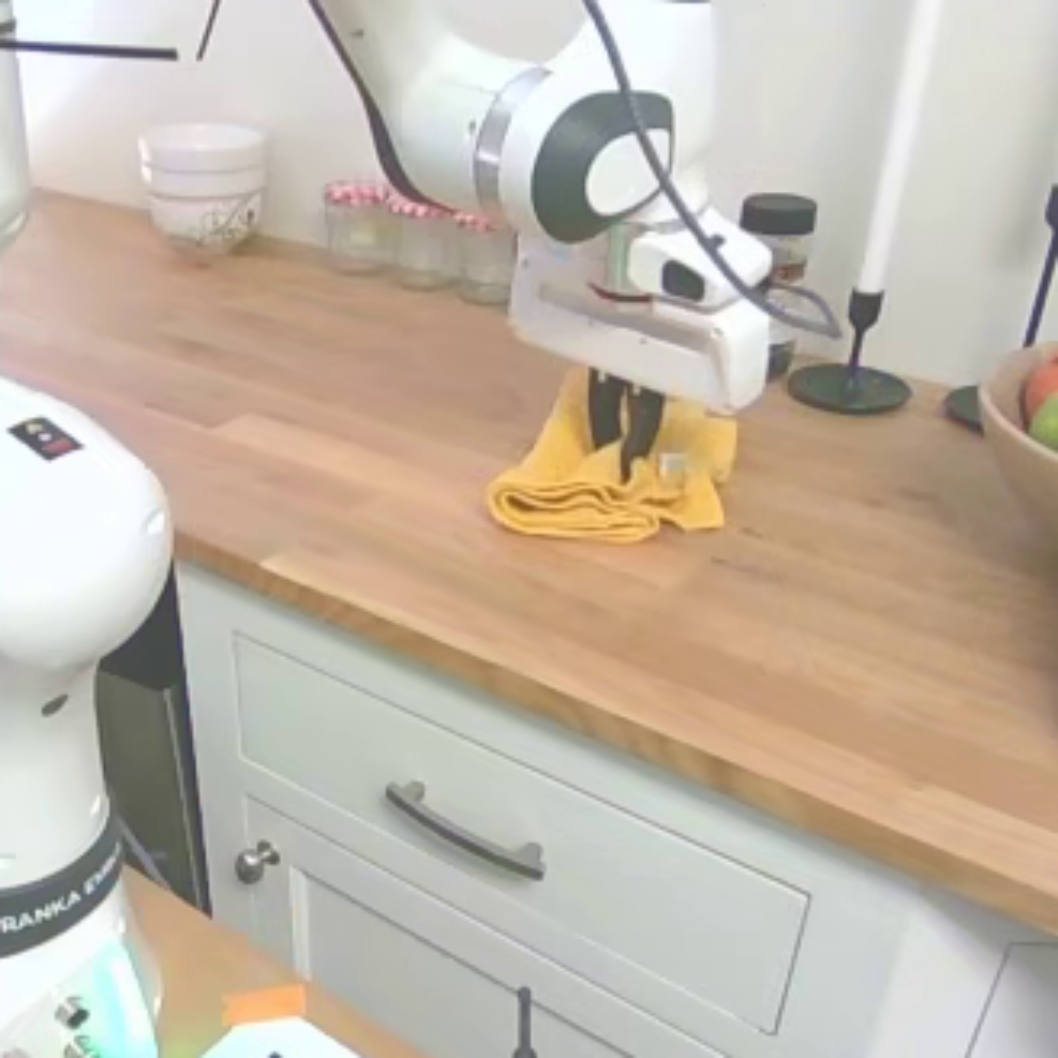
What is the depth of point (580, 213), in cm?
71.8
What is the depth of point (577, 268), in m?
0.84
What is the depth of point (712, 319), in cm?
79.7
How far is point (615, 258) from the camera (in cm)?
80.9
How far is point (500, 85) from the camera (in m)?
0.73
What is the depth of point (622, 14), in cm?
72.0
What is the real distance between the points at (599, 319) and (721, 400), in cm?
10.6
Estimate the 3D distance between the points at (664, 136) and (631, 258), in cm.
9.1
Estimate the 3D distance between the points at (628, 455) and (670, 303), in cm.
14.0
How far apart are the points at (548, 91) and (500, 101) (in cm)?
2.9
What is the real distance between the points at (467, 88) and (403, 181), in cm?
7.6
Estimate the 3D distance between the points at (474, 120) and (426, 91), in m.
0.05
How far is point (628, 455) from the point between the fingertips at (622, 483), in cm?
3.8
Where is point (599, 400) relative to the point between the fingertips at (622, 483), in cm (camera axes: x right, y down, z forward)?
-2.5, -5.7, -3.9
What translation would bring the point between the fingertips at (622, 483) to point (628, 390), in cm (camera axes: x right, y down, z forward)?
-0.9, -5.9, -6.4
